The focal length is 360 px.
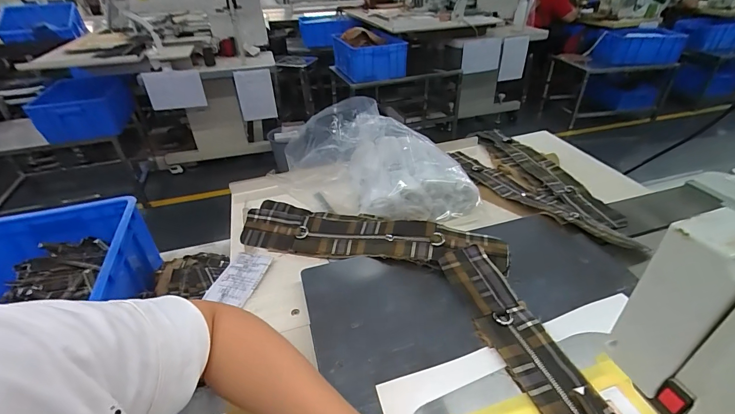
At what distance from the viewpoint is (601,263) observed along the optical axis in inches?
21.12

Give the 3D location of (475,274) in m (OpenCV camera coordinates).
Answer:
(0.152, 0.095, 0.497)

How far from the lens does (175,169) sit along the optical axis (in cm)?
236.1

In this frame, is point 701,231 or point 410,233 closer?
point 701,231

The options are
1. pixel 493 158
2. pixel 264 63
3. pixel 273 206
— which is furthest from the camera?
pixel 264 63

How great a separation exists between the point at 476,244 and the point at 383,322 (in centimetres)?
18.7

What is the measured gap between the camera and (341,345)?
43.4 centimetres

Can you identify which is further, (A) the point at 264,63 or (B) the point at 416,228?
(A) the point at 264,63

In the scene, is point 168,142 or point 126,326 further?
point 168,142

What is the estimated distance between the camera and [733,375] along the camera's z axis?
0.192m

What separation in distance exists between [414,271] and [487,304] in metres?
0.116

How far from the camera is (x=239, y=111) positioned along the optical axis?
2158mm

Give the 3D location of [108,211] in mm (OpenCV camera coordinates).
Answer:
(-598, 12, 826)

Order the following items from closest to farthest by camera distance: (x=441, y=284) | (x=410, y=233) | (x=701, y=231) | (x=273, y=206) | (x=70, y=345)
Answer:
(x=701, y=231)
(x=70, y=345)
(x=441, y=284)
(x=410, y=233)
(x=273, y=206)

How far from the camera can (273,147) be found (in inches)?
90.96

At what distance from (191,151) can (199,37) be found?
0.691m

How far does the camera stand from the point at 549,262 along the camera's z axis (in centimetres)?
53.0

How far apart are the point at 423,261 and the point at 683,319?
0.332m

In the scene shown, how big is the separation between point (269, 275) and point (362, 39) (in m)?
1.988

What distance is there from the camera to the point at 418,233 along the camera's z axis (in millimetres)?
558

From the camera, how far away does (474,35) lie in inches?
96.94

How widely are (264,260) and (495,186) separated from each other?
478 millimetres

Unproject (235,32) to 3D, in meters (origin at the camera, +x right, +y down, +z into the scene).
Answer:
(-0.747, -0.987, 2.032)
